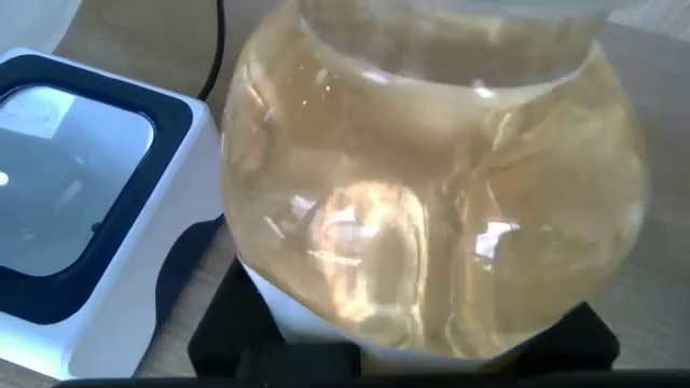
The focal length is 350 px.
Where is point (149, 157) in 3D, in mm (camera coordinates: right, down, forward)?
(-65, -11, 118)

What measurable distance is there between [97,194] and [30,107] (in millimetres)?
45

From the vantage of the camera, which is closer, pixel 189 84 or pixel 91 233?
pixel 91 233

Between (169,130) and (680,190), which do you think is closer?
(169,130)

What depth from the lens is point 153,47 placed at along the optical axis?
0.232m

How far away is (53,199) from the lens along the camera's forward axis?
0.108 meters

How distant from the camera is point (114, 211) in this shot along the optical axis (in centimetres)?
10.9

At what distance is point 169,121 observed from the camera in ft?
0.402

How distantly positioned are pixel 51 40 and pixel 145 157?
163 mm

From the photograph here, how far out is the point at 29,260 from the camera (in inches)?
3.95

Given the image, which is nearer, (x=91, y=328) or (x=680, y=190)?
(x=91, y=328)

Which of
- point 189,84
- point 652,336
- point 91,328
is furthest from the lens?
point 189,84

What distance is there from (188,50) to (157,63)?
2.2cm

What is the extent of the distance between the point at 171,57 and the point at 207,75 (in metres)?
0.030

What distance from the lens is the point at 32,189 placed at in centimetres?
10.9

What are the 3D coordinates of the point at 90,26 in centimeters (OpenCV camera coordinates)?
(-17.0, -11.1, 23.5)

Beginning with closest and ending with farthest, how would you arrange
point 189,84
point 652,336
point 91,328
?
point 91,328, point 652,336, point 189,84

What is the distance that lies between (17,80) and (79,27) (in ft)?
0.446

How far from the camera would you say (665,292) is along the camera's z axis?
175mm

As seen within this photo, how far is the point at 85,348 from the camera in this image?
0.103 metres

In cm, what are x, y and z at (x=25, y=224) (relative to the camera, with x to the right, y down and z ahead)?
(-9.5, 1.0, 10.4)

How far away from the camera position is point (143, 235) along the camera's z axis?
0.374 ft

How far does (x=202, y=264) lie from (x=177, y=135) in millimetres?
65
